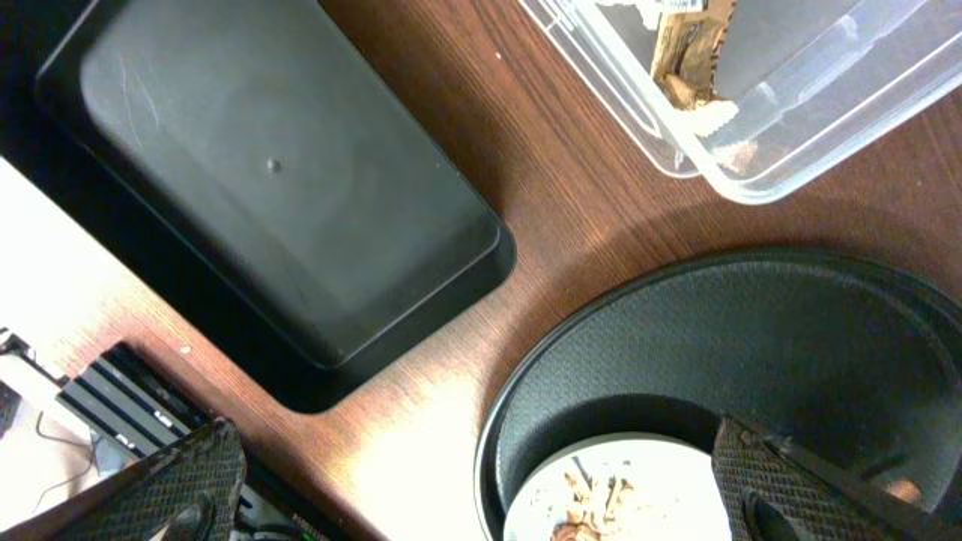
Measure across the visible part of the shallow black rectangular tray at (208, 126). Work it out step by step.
Real span ~ 18.4 cm
Edge pixels: (137, 272), (345, 39)
Apparent span = sqrt((345 - 137)**2 + (272 - 39)**2) = 312 px
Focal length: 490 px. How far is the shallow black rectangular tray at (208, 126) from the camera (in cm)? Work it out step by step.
Depth = focal length * real span / apparent span = 490 * 18.4 / 312 = 28.9 cm
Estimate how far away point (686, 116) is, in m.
0.24
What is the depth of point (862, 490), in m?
0.06
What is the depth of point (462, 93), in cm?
28.0
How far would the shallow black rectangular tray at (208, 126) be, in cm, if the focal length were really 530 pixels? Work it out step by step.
Depth = focal length * real span / apparent span = 530 * 18.4 / 312 = 31.3 cm
